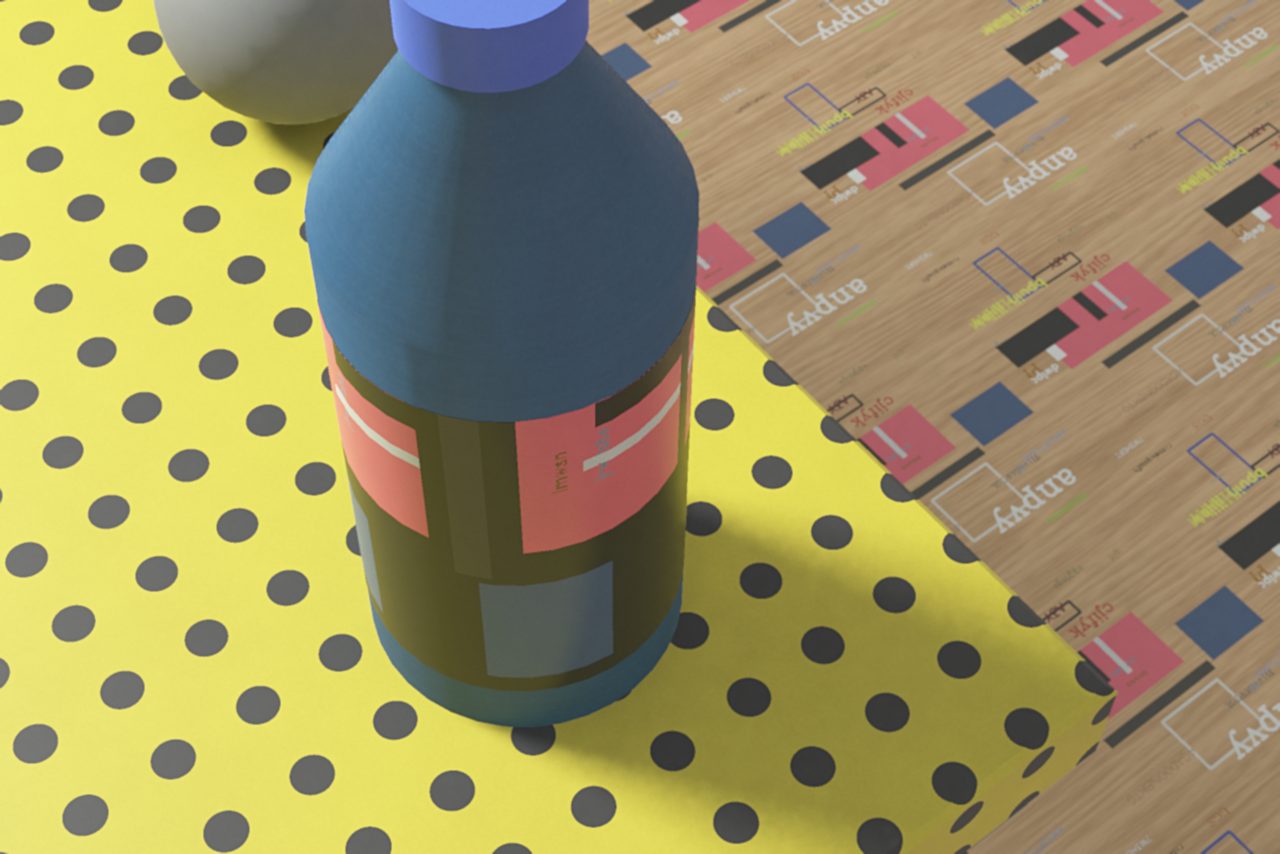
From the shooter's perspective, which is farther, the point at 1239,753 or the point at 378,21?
the point at 1239,753

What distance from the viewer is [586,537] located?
39.6 centimetres

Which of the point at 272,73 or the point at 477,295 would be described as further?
the point at 272,73

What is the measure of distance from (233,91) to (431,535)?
0.17 metres

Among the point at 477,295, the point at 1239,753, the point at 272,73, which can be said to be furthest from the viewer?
the point at 1239,753

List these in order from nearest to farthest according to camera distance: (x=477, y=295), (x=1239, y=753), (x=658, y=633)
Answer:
1. (x=477, y=295)
2. (x=658, y=633)
3. (x=1239, y=753)

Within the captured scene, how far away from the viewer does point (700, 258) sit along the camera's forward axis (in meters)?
1.54

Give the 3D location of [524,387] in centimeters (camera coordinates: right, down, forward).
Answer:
(-1.9, -0.6, 35.5)

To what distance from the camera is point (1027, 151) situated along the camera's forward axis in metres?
1.60

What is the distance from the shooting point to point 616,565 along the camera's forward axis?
409 millimetres

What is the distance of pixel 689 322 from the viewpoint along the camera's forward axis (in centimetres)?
37.9

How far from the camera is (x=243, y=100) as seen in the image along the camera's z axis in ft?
1.70

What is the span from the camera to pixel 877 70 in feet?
5.40

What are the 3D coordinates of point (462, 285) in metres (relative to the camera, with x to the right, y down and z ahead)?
(-0.028, -0.022, 0.344)

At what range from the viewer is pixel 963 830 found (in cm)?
45.0

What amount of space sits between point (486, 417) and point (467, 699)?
99mm

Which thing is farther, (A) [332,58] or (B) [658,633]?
(A) [332,58]

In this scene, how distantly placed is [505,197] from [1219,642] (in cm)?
109.9

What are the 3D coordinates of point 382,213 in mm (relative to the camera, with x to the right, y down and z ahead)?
(-41, -34, 345)

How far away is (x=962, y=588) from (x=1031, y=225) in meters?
1.12

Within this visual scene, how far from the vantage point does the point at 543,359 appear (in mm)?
350

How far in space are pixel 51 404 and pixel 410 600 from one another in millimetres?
122

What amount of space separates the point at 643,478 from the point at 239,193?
0.18 m
